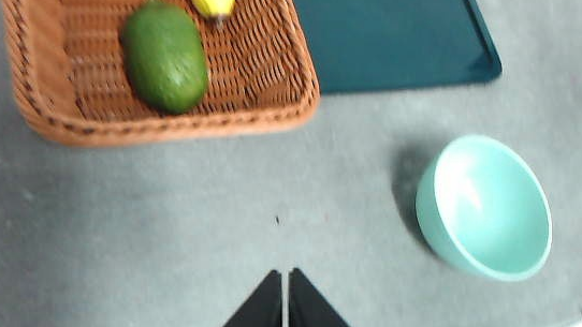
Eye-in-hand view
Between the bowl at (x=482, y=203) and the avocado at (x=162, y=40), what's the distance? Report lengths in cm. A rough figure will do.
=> 33 cm
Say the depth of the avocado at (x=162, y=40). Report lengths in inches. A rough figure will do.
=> 13 in
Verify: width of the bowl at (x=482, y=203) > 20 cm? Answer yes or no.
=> No
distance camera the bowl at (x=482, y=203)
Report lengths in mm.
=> 470 mm
